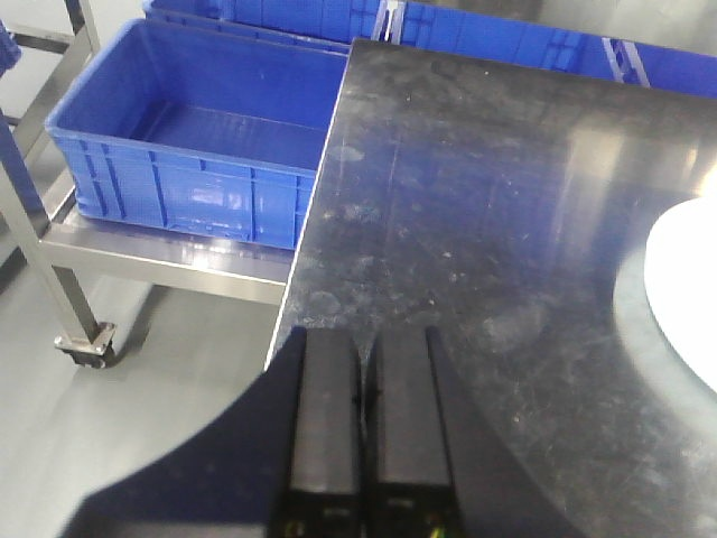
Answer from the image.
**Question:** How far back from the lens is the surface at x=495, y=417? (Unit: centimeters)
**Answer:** Around 27.7 cm.

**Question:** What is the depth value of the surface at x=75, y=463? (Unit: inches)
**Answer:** Around 39.6 in.

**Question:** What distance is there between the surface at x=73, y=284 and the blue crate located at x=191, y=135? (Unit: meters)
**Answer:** Around 0.327 m.

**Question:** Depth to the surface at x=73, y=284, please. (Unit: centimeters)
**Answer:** Around 93.7 cm.

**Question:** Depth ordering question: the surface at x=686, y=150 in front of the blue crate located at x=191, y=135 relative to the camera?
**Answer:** Yep.

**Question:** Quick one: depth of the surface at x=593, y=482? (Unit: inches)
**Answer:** Around 10.3 in.

